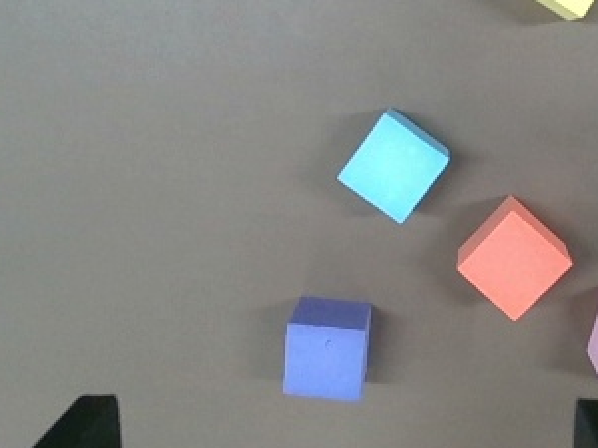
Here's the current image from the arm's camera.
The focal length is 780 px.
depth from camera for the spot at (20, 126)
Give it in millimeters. Its depth is about 670 mm.
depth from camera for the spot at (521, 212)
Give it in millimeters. Its depth is about 581 mm.
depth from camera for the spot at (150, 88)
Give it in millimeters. Its depth is about 643 mm.
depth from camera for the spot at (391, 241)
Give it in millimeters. Its depth is about 638 mm.
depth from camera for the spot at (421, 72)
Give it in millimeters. Its depth is about 600 mm.
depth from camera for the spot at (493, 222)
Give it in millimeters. Its depth is about 583 mm.
